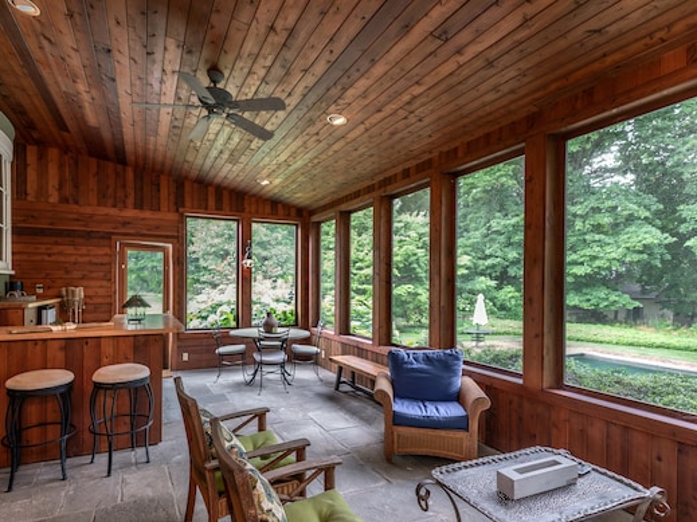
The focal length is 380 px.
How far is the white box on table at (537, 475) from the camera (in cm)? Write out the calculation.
Edges: (496, 487), (579, 466)
Real span ≈ 40.6 cm
Span in pixels = √((579 − 496)² + (487 − 466)²) = 86 px
Depth = focal length × real span ÷ span in pixels = 380 × 40.6 ÷ 86 = 179.4 cm
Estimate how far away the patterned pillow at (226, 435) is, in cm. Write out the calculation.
Edges: (200, 408), (214, 458)
Real span ≈ 20.1 cm
Span in pixels = √((214 − 200)² + (458 − 408)²) = 52 px
Depth = focal length × real span ÷ span in pixels = 380 × 20.1 ÷ 52 = 146.9 cm
